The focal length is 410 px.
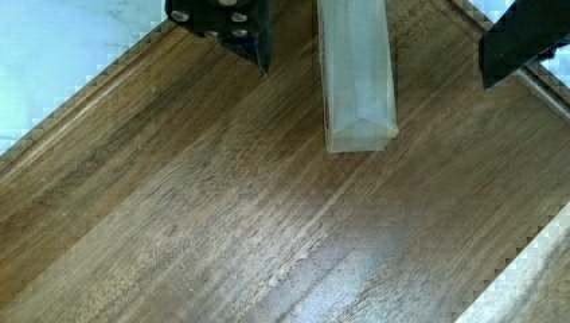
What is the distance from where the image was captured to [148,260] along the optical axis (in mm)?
210

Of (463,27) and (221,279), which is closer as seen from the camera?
(221,279)

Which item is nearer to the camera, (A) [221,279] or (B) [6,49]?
(A) [221,279]

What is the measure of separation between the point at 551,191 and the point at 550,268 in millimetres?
38

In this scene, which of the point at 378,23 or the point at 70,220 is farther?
the point at 70,220

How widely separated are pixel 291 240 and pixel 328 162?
45 millimetres

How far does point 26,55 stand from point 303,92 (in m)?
0.163

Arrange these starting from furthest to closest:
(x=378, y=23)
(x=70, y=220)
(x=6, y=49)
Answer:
(x=6, y=49) > (x=70, y=220) > (x=378, y=23)

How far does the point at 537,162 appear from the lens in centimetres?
21.5

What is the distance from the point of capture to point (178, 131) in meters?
0.223

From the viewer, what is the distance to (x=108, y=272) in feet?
0.686

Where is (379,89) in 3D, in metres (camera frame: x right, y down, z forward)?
(0.040, -0.031, 0.188)

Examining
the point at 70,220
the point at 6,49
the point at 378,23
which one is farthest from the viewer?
the point at 6,49

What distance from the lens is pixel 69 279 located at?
20.9 cm

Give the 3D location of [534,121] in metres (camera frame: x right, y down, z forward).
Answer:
(0.128, -0.019, 0.220)

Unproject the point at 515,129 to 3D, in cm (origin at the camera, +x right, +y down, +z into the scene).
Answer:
(11.8, -1.4, 21.9)

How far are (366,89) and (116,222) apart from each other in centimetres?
14.2

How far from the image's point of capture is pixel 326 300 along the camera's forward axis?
204 millimetres

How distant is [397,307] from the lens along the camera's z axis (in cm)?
20.3

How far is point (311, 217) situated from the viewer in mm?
213

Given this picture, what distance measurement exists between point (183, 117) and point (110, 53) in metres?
0.062

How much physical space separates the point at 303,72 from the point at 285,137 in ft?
0.126

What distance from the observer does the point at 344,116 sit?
0.188m
